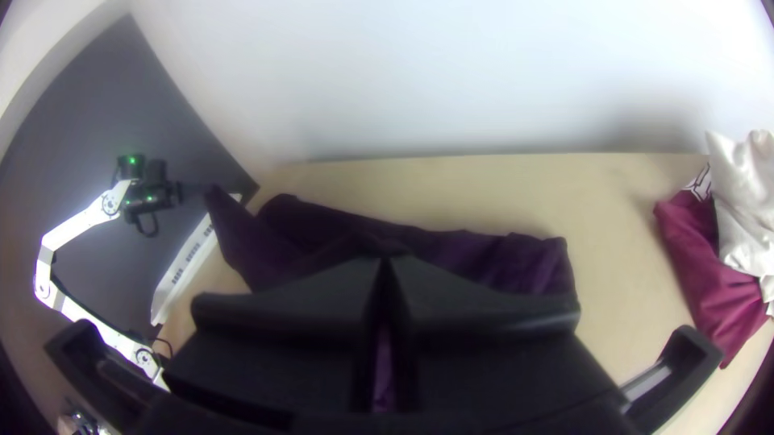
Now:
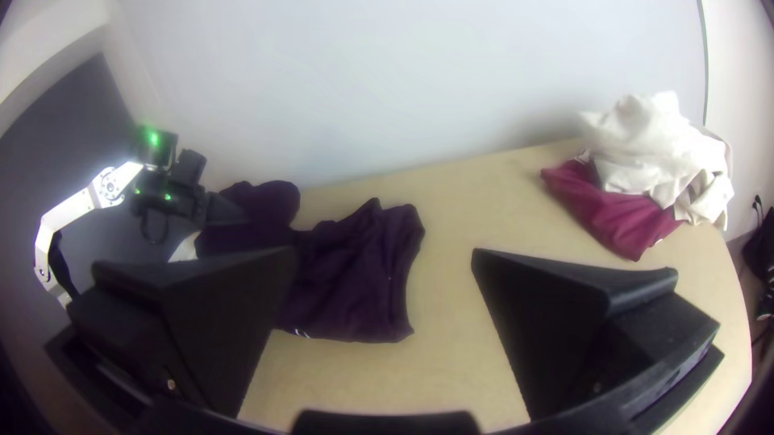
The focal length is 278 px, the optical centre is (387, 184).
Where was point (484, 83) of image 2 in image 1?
[583, 53]
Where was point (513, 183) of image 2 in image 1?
[616, 208]
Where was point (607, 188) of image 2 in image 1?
[726, 259]
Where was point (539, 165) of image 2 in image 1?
[648, 187]
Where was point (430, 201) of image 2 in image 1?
[505, 213]
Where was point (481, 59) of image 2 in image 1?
[582, 20]
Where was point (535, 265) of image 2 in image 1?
on the gripper
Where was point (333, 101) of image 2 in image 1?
[383, 56]
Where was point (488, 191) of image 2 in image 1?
[583, 213]
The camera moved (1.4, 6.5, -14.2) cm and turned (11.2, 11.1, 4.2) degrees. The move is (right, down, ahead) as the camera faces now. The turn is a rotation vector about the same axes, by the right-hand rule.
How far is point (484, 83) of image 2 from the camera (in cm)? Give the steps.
Same point in image 1: (583, 53)
Lens distortion: too large to triangulate
Estimated depth: about 55.1 cm
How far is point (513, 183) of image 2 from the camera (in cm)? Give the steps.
Same point in image 1: (616, 208)
Lens distortion: too large to triangulate
Estimated depth: about 42.7 cm
